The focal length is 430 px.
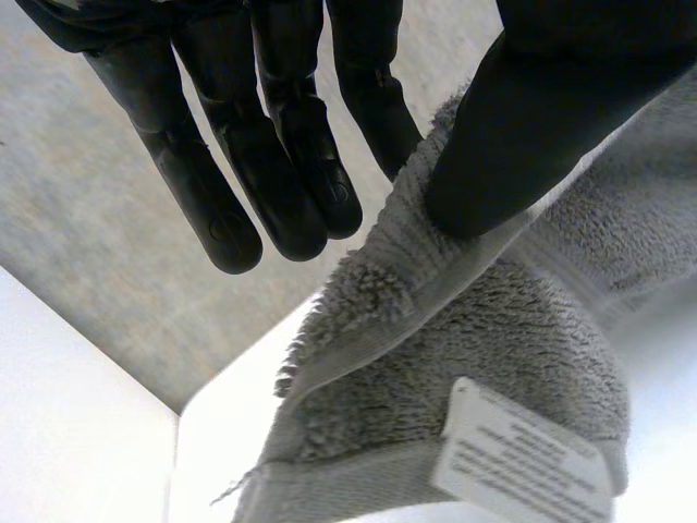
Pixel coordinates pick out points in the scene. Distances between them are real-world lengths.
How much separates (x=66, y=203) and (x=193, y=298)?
23.1cm

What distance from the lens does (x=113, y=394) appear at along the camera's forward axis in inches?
24.51

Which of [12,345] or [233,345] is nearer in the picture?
[12,345]

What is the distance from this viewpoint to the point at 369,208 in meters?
0.779

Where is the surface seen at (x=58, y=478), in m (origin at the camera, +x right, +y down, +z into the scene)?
(-0.305, 0.224, 0.443)

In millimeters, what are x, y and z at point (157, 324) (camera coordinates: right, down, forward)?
(-318, 98, 705)

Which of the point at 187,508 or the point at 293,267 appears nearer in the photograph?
the point at 187,508

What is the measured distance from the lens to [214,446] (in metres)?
0.579

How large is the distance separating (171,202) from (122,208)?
7.1cm

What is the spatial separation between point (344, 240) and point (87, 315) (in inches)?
17.16

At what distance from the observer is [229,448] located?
0.552m

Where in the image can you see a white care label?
(523, 463)

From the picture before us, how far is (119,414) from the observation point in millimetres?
599

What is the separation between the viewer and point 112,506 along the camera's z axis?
1.525ft

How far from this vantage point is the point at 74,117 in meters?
0.600

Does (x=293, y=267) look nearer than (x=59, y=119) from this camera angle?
No

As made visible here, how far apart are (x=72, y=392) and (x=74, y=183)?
0.296 metres

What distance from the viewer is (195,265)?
0.703 metres
